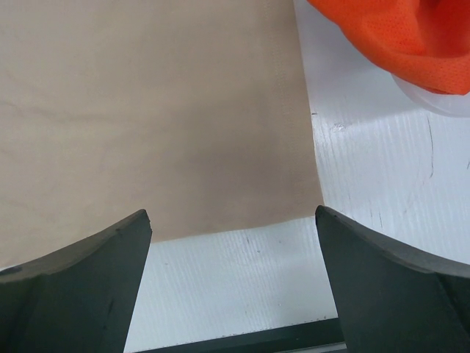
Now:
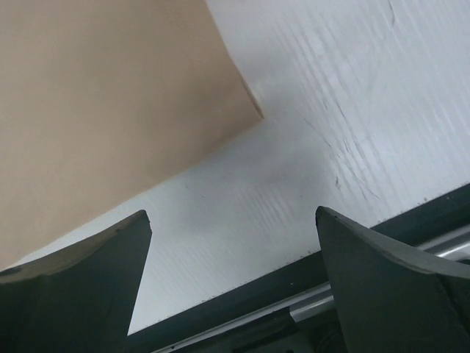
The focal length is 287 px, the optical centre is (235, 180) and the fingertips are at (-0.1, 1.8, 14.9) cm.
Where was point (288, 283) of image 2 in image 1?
[295, 338]
